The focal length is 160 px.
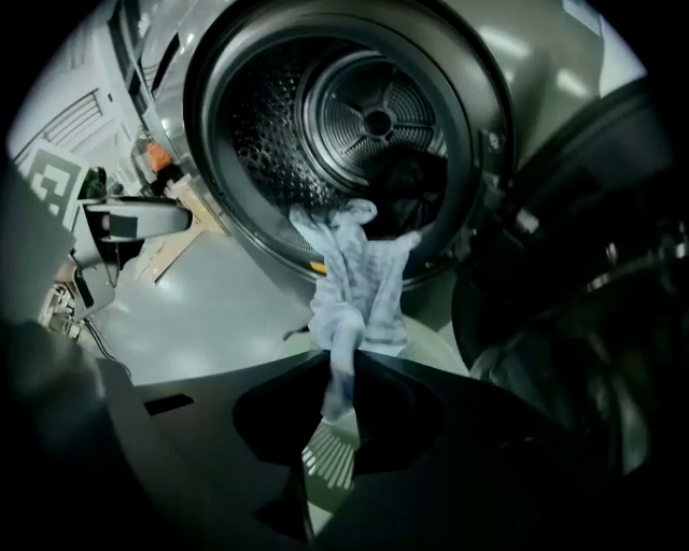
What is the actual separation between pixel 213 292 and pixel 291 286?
56.6 centimetres

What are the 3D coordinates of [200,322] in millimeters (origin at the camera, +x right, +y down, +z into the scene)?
(-701, 244, 626)

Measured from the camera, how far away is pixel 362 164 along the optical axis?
21.76 inches

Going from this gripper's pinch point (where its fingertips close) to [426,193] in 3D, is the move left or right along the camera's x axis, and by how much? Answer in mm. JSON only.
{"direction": "right", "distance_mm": 235}

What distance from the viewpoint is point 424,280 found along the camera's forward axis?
0.823 feet

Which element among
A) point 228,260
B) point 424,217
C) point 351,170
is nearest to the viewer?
point 424,217

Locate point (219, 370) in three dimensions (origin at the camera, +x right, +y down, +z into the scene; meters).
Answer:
(-0.493, 0.389, 0.491)

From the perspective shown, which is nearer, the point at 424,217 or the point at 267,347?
the point at 424,217

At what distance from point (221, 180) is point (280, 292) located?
52.4 cm

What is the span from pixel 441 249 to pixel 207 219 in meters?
1.350

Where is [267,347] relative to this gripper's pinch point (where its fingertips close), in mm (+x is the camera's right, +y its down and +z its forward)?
(-281, 228, 443)

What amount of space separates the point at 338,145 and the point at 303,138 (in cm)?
13.5

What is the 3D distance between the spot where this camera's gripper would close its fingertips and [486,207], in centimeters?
17.4

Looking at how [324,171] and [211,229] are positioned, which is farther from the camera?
[211,229]

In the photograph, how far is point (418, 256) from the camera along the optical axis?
0.228 m

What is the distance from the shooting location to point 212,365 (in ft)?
1.650

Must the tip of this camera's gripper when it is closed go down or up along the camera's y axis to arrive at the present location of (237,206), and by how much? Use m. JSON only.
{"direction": "up", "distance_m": 0.190}

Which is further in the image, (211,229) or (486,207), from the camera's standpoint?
(211,229)

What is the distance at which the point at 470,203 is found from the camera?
132mm

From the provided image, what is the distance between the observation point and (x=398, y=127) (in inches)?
15.87

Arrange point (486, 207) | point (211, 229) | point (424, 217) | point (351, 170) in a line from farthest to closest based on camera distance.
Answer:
1. point (211, 229)
2. point (351, 170)
3. point (424, 217)
4. point (486, 207)

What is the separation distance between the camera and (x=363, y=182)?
597 mm

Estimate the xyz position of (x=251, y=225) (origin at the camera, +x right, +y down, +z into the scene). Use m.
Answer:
(-0.208, -0.106, 0.330)

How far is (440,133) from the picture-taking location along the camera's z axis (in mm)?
365

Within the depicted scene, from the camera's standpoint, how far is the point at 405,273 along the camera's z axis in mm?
272

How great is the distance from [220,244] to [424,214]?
123.0 centimetres

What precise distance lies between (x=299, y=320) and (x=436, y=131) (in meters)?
0.804
